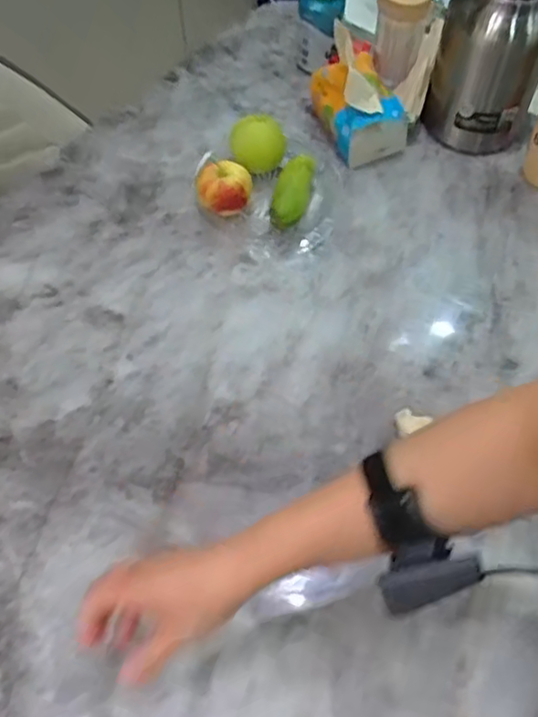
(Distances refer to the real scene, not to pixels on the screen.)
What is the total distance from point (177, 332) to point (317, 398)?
0.622ft

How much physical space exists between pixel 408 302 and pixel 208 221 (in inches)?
10.77

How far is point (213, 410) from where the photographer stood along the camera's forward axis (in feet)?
2.411

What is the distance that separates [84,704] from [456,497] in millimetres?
390

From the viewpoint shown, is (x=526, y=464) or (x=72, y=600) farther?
(x=72, y=600)

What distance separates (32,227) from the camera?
2.861 ft

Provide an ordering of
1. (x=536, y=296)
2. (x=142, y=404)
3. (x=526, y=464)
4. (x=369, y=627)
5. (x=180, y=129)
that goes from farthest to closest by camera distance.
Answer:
(x=180, y=129) > (x=536, y=296) > (x=142, y=404) > (x=369, y=627) > (x=526, y=464)

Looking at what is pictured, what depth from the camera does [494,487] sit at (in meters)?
0.414

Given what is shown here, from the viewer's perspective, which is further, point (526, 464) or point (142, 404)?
point (142, 404)

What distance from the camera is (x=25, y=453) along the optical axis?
709 mm

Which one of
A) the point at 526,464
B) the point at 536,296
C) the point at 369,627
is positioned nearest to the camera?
the point at 526,464

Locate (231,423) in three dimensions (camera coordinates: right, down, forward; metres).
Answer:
(-0.040, 0.070, 0.721)

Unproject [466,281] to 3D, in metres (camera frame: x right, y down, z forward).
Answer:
(0.252, -0.098, 0.848)

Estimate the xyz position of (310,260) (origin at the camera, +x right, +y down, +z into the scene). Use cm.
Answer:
(5.2, -12.3, 85.0)

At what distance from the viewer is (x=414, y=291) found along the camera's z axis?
32.90 inches

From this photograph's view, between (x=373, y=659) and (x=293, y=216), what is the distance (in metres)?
0.537

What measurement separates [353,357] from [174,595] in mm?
377

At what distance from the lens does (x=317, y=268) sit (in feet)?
2.777

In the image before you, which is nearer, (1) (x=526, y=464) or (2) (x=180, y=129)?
(1) (x=526, y=464)

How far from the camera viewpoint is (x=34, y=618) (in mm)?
620

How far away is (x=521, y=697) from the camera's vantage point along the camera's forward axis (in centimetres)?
57.9

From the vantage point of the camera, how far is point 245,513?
2.210 feet

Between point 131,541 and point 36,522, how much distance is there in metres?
0.097
